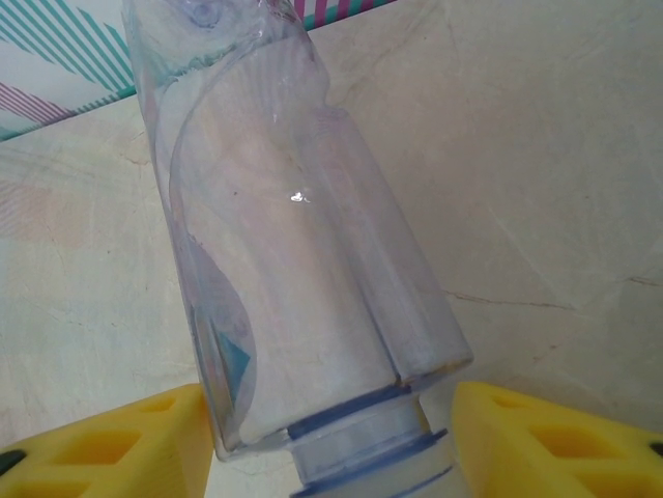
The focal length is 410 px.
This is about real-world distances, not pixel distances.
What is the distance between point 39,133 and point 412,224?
387 millimetres

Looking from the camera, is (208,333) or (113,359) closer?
(208,333)

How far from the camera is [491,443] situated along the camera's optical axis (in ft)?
0.239

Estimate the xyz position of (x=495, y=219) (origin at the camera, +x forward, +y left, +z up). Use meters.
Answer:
(0.100, -0.042, 0.008)

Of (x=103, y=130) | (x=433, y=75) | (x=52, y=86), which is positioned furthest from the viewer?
(x=52, y=86)

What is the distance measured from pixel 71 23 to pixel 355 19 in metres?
0.158

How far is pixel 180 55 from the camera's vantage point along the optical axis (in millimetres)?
94

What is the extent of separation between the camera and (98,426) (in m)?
0.070

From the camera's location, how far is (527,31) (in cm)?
10.2

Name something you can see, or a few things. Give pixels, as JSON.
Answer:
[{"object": "clear bottle", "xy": [300, 259]}]

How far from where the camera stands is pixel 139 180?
223 mm

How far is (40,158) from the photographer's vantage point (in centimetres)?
34.7

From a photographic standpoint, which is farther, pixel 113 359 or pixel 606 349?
pixel 113 359

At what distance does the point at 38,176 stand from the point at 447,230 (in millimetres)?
366

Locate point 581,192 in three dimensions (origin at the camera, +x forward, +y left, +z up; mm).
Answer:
(89, -56, 13)

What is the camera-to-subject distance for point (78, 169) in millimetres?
285

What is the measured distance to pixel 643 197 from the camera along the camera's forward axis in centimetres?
8.2

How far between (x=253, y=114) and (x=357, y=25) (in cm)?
7.9
